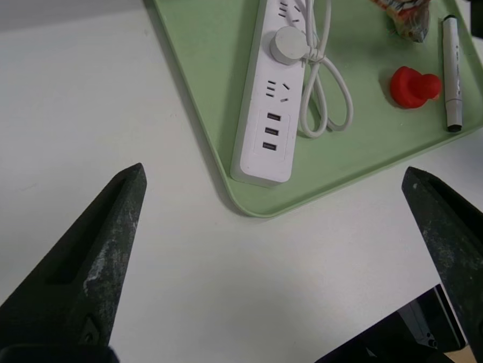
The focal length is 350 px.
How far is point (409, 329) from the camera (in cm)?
44.7
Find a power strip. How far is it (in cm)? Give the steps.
Position in the image: (269, 113)
Edges: (245, 84), (301, 92)
Apparent size = √((301 − 245)² + (92 − 84)²) = 57 px
True size ≈ 5.2 cm
Distance from the camera = focal length × true size ÷ apparent size = 350 × 5.2 ÷ 57 = 31.9 cm
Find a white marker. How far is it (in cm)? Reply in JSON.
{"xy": [450, 32], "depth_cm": 42.8}
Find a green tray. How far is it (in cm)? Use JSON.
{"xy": [207, 20], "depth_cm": 33.6}
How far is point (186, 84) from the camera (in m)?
0.310
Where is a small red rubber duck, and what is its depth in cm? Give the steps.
Position in the image: (414, 87)
Edges: (390, 82), (438, 96)
Apparent size = √((438 − 390)² + (96 − 82)²) = 50 px
True size ≈ 5.2 cm
Distance from the camera = focal length × true size ÷ apparent size = 350 × 5.2 ÷ 50 = 36.4 cm
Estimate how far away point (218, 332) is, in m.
0.298
